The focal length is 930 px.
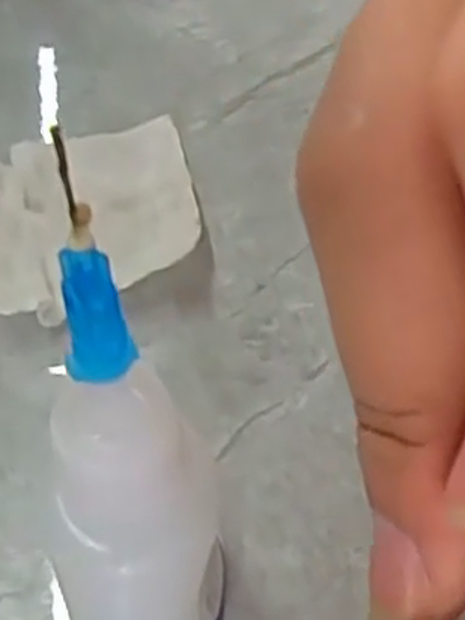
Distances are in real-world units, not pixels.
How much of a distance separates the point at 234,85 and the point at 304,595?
5.47 inches

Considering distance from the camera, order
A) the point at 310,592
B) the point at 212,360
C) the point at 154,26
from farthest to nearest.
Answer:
the point at 154,26
the point at 212,360
the point at 310,592

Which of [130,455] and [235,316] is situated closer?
[130,455]

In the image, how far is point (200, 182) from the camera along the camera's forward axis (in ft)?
0.724

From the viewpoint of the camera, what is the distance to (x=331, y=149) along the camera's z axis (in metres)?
0.086

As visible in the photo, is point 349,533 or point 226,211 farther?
point 226,211

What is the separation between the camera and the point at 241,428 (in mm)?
177

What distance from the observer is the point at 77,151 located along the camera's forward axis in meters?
0.223

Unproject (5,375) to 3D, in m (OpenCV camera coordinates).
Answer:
(-0.046, 0.013, 0.188)

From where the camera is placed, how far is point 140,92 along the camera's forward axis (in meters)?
0.244

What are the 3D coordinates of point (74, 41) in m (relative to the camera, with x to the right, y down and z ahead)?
(-0.044, -0.075, 0.261)

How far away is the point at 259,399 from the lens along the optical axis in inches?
7.10

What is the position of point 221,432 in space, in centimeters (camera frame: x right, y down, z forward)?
(-0.2, 2.3, 17.6)

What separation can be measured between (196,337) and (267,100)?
0.079 meters

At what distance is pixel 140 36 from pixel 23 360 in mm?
114

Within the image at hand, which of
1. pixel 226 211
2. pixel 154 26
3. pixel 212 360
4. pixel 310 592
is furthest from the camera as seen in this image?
pixel 154 26

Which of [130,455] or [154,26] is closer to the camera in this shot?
[130,455]

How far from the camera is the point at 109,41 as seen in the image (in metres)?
0.260

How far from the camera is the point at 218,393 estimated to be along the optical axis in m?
0.181

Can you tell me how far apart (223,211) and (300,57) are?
6.1cm

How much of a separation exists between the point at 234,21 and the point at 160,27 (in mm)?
21

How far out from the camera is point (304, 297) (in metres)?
0.197
